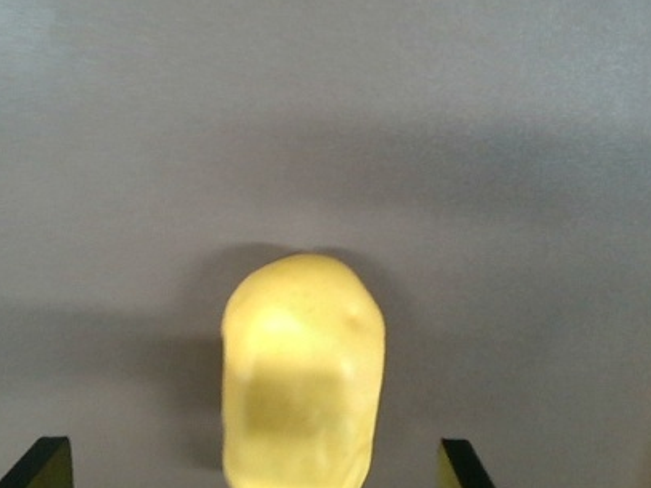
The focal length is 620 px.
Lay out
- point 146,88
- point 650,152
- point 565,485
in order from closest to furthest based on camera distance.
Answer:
1. point 146,88
2. point 650,152
3. point 565,485

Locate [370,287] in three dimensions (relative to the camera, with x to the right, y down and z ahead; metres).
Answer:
(0.016, 0.016, 0.231)

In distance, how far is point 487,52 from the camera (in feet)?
0.71

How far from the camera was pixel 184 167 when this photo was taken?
0.702 feet

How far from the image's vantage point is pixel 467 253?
231 mm

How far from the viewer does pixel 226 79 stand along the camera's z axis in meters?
0.21

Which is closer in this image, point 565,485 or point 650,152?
point 650,152

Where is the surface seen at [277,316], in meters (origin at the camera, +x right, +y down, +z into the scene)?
(-0.014, 0.021, 0.183)

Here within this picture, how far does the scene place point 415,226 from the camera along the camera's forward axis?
227 millimetres

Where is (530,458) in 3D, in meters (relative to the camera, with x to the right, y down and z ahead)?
(0.083, 0.087, 0.254)

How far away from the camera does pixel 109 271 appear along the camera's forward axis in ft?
0.72

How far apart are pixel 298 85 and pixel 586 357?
152mm

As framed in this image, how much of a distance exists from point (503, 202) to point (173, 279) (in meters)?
0.12

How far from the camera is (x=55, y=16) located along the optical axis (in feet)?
0.65

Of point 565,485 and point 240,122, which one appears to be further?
point 565,485

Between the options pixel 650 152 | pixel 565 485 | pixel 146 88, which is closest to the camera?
pixel 146 88

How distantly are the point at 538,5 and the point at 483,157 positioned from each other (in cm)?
5.4

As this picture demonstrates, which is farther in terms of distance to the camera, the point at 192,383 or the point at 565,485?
the point at 565,485

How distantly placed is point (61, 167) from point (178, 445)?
0.11 metres

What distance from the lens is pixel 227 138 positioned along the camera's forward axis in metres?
0.21

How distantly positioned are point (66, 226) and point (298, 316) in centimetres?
9.3

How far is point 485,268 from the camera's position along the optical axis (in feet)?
0.77
